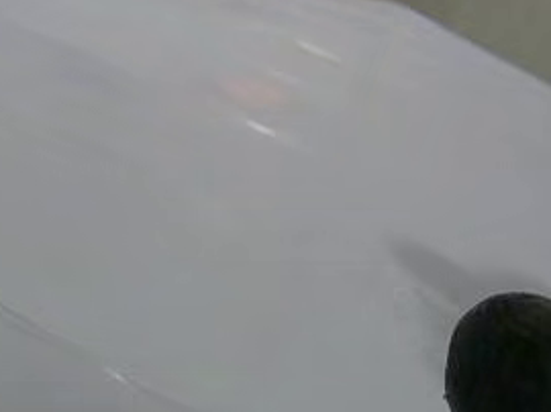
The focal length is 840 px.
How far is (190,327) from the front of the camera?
229 millimetres

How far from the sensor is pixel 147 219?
11.12 inches

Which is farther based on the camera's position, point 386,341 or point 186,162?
point 186,162

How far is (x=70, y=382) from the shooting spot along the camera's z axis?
0.625 feet

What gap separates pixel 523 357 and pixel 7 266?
0.550 ft

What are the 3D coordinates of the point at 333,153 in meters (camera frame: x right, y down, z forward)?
(0.027, -0.025, 0.409)

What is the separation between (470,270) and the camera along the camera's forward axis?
32.9 centimetres

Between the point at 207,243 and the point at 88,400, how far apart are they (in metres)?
0.100

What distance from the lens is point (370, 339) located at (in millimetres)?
256

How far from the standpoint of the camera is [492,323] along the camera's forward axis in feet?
0.328

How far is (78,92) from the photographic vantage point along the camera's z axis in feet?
1.241

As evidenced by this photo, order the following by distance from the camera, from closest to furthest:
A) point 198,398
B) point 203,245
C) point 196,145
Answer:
point 198,398 → point 203,245 → point 196,145

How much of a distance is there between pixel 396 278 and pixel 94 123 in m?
0.141

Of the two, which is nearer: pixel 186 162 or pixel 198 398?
pixel 198 398

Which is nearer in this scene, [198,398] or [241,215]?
[198,398]

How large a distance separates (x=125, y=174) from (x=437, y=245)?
12.7 cm

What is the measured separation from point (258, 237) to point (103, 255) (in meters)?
0.066

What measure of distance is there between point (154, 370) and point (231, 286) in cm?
5.7

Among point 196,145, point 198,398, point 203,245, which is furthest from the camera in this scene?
point 196,145

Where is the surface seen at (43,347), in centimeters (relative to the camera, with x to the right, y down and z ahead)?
(-5.7, 3.5, 19.8)

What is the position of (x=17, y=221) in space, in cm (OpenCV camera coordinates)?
(-8.0, 0.5, 25.2)

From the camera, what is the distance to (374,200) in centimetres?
36.9

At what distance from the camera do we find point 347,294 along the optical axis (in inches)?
10.97
